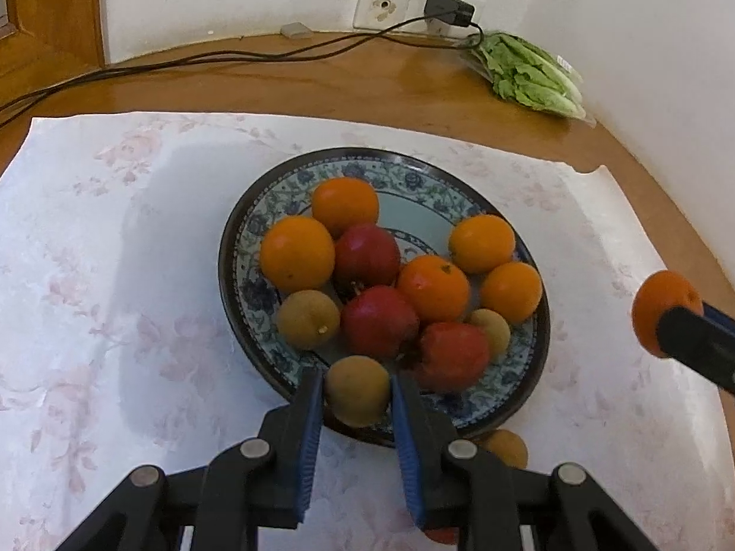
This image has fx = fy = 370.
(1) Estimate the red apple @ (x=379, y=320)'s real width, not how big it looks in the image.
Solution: roughly 3.1 centimetres
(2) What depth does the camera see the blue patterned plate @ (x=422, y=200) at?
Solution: roughly 22.5 centimetres
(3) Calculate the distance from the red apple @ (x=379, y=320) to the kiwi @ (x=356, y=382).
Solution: roughly 3.6 centimetres
